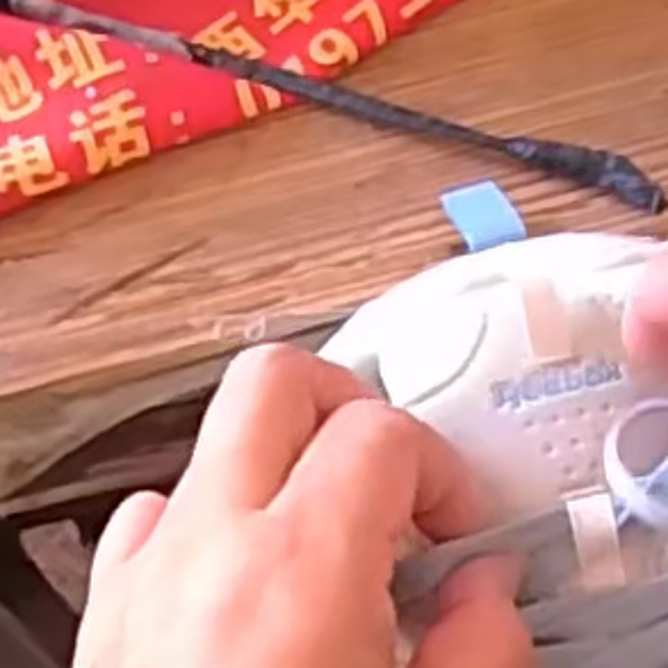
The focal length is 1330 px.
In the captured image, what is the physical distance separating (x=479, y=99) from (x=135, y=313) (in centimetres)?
12.3

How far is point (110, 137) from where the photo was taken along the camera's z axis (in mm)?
391

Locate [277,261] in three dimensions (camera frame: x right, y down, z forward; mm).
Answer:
(-16, -21, 387)

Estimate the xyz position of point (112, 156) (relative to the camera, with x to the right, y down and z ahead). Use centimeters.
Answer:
(-6.5, -5.3, 39.3)

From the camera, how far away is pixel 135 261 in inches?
15.27

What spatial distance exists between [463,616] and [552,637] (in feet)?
0.13

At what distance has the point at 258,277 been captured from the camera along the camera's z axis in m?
0.38

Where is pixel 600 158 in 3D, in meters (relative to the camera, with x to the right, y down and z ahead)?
(0.077, -0.051, 0.382)

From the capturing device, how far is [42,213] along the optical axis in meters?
0.39

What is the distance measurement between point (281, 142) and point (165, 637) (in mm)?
179

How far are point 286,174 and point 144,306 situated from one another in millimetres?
59

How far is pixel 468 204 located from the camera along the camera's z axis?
37.5 centimetres

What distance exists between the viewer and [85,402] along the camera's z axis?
0.38 meters

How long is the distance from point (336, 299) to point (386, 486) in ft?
0.36

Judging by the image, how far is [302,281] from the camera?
38.2 centimetres

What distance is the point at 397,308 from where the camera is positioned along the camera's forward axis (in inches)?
13.88

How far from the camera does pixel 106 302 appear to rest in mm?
383
